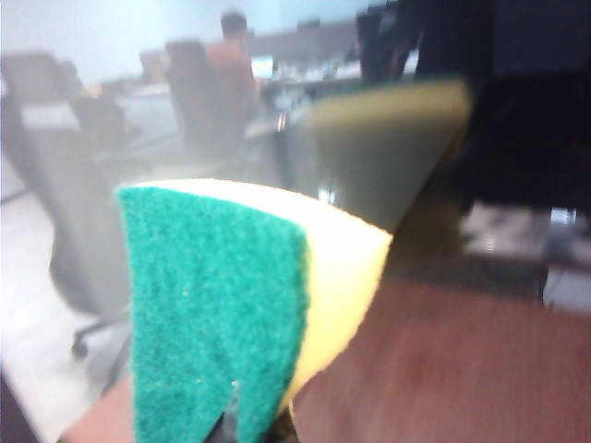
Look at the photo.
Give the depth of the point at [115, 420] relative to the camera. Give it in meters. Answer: 0.558 m.
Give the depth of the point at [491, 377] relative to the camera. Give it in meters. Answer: 0.535 m.
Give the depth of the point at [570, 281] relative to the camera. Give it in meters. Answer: 0.678 m.
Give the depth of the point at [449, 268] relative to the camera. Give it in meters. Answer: 0.756 m.
